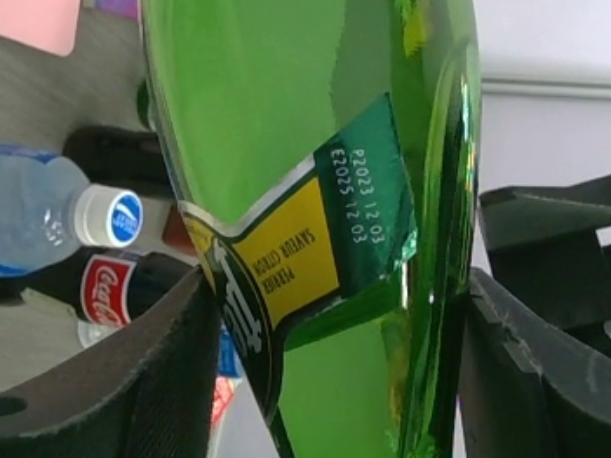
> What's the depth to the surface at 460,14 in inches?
roughly 4.5 inches
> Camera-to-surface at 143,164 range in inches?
roughly 23.0 inches
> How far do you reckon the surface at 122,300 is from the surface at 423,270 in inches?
roughly 15.6 inches
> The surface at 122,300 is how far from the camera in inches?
roughly 19.0 inches
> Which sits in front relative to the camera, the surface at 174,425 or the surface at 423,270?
the surface at 174,425
